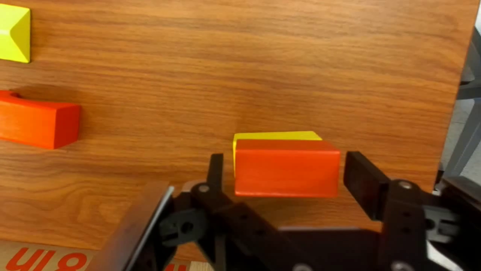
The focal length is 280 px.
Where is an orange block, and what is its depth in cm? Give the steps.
Location: (287, 172)
Edges: (235, 167), (338, 169)
Apparent size = √((338 - 235)² + (169 - 167)²) = 103 px
Actual size ≈ 5.5 cm
Depth = focal length × actual size / apparent size = 280 × 5.5 / 103 = 15.0 cm
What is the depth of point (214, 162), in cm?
14.7
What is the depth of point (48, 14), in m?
0.205
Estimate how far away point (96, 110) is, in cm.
21.8
